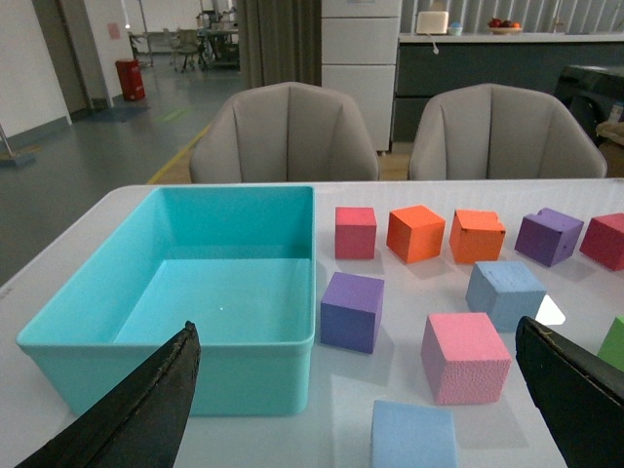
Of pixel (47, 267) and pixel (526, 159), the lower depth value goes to pixel (47, 267).
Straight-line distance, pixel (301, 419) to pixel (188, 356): 0.30 metres.
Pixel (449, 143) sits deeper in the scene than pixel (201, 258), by 0.43 metres.
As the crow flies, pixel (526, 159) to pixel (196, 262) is 0.89 metres.
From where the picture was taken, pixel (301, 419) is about 0.35 metres away.
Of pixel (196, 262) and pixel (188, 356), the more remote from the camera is pixel (196, 262).
